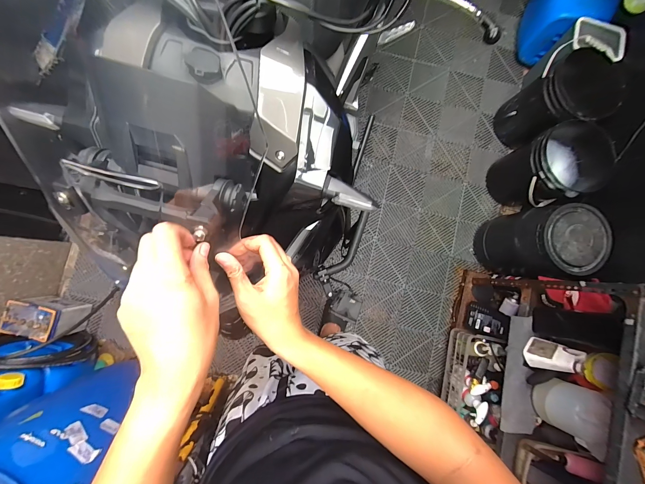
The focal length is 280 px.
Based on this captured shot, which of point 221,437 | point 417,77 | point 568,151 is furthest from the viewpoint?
point 417,77

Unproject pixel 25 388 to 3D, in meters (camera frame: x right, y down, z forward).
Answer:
(-1.020, 0.504, 0.951)

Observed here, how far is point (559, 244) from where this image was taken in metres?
1.02

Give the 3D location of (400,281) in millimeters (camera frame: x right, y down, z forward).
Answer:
(394, 202, 1405)

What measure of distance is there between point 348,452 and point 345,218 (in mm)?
675

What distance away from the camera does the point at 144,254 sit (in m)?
0.26

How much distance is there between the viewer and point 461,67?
4.881 feet

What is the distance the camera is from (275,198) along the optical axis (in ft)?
1.43

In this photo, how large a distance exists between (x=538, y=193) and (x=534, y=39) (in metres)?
0.77

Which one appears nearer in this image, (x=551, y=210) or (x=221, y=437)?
(x=221, y=437)

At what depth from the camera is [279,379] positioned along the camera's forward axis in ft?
1.89

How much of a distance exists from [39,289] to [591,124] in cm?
242.1

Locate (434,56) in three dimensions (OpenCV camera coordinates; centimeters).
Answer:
(58.6, -97.5, 145.2)

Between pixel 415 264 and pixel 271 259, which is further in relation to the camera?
pixel 415 264

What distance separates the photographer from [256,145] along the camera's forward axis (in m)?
0.43

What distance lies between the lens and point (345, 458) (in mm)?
316

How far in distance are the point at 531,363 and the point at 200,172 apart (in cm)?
116.8

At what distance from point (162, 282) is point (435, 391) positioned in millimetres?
1474

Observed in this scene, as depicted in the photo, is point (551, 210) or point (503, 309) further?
point (503, 309)

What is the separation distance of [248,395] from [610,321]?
3.233 ft

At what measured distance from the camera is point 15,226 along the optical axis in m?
1.10

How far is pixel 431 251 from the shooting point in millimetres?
1415

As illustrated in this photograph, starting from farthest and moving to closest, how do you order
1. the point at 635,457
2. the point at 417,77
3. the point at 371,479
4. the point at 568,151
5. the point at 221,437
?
the point at 417,77 → the point at 568,151 → the point at 635,457 → the point at 221,437 → the point at 371,479
